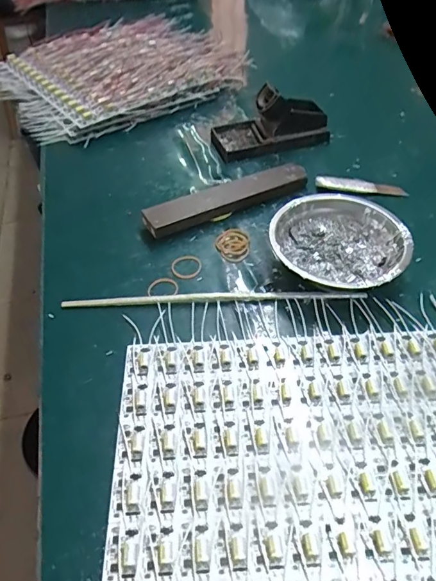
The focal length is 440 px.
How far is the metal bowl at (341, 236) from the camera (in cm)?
42.6
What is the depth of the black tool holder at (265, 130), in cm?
58.2
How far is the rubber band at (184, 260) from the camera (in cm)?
44.0
